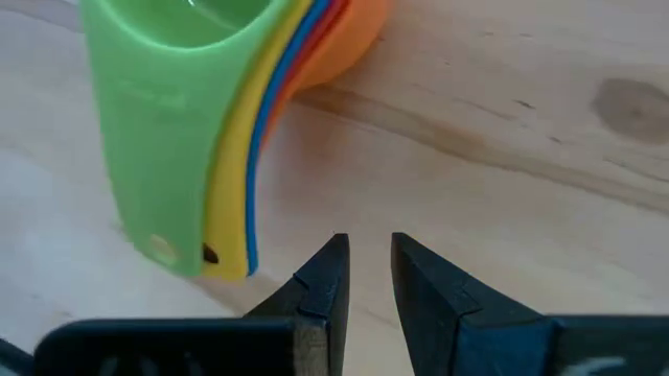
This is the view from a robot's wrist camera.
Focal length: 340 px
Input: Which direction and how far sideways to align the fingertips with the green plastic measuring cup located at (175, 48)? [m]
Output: Just about 0.048 metres to the left.
